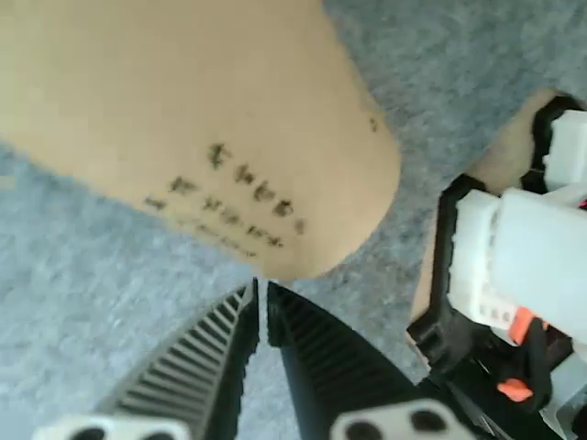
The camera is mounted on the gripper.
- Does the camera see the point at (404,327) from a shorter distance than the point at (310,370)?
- No.
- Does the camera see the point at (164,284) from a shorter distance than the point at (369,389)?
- No.
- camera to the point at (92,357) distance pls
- The depth is 0.146 meters.
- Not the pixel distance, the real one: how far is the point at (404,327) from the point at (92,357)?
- About 0.134 meters apart.
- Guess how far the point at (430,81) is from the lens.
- Roughly 0.152 meters.
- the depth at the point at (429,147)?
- The point at (429,147) sits about 0.163 meters away.
